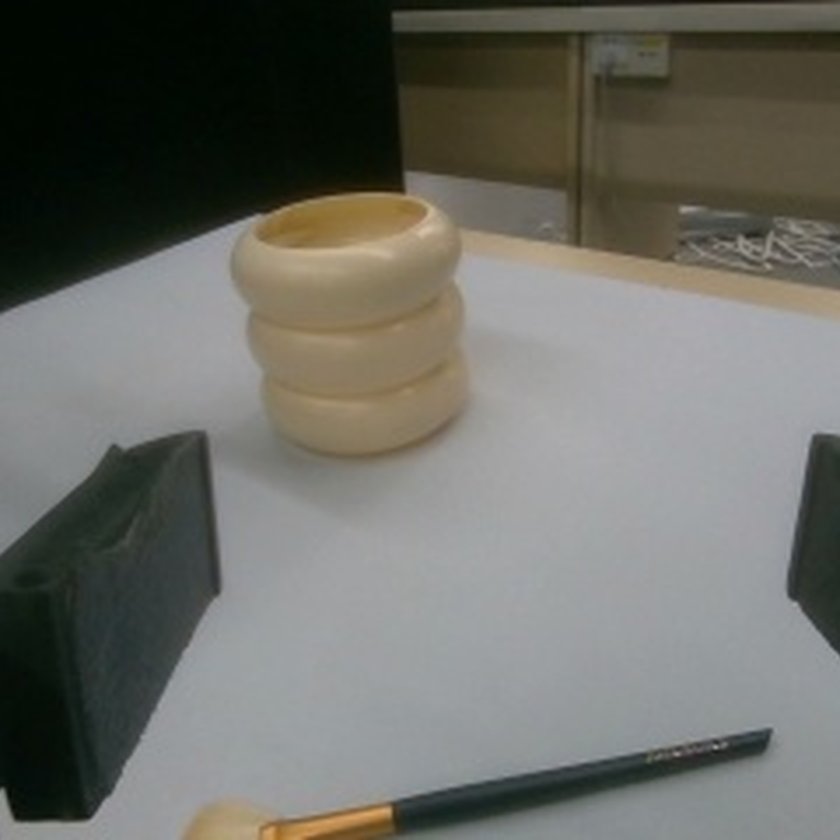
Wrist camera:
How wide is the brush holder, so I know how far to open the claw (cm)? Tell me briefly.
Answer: 9.5 cm
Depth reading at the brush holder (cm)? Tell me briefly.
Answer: 30.4 cm.
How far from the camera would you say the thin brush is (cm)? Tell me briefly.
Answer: Depth: 20.2 cm.
